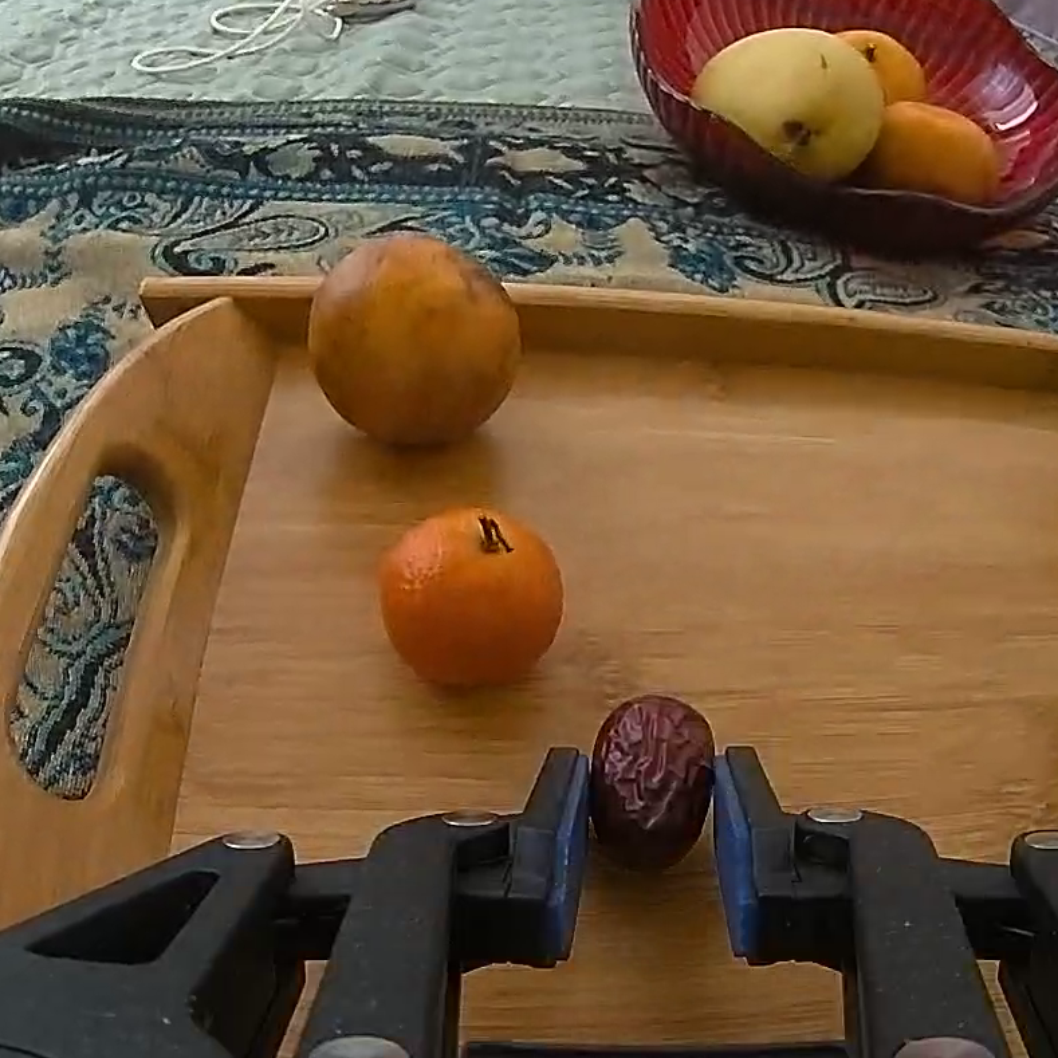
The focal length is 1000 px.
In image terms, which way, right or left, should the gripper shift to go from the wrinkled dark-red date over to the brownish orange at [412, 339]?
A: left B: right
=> A
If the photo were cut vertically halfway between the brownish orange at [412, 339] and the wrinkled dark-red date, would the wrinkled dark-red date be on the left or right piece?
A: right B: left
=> A
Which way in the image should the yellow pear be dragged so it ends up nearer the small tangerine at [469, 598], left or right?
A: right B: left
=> B
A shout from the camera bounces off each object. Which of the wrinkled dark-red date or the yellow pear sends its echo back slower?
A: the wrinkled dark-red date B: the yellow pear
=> B
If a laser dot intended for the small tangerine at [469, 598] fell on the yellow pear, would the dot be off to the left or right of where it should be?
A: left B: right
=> B
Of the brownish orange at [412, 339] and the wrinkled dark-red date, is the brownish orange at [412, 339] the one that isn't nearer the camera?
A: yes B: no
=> A
